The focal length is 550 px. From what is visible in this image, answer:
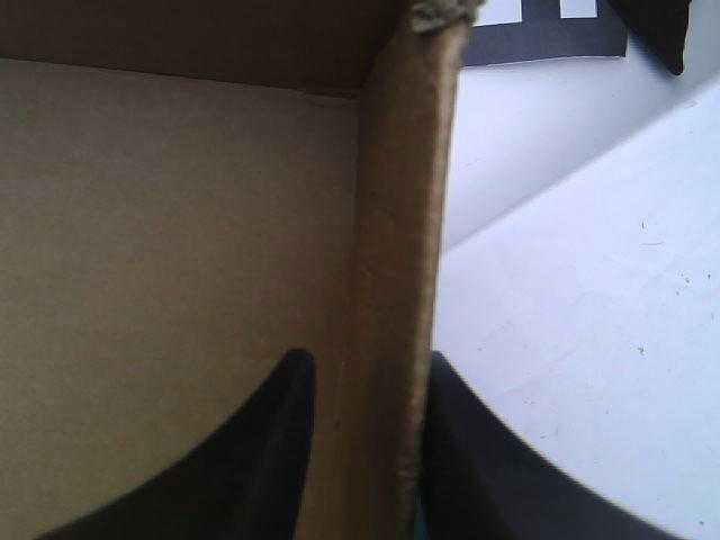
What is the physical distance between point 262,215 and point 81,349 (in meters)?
0.071

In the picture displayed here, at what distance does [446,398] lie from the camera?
3.80 inches

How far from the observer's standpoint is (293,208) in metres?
0.182

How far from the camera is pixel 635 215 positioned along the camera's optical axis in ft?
0.961

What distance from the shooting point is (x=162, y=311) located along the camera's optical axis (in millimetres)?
179

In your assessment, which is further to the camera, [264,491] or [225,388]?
[225,388]

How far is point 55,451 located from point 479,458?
0.155 metres

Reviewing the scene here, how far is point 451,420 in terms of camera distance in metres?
0.090

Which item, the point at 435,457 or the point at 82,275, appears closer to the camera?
the point at 435,457

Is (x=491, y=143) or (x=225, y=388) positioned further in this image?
(x=491, y=143)

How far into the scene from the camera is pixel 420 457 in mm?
102

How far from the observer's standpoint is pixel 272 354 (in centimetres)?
18.3

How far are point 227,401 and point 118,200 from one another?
0.073m

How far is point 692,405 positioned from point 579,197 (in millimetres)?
121

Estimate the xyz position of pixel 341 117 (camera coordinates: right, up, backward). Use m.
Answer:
(-0.006, 0.042, -0.183)

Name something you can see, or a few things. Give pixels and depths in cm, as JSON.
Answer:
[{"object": "tray floor", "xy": [169, 225], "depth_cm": 17.8}]

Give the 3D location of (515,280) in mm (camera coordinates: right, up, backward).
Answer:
(81, -19, -288)

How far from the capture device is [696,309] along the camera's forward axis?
29.0 centimetres
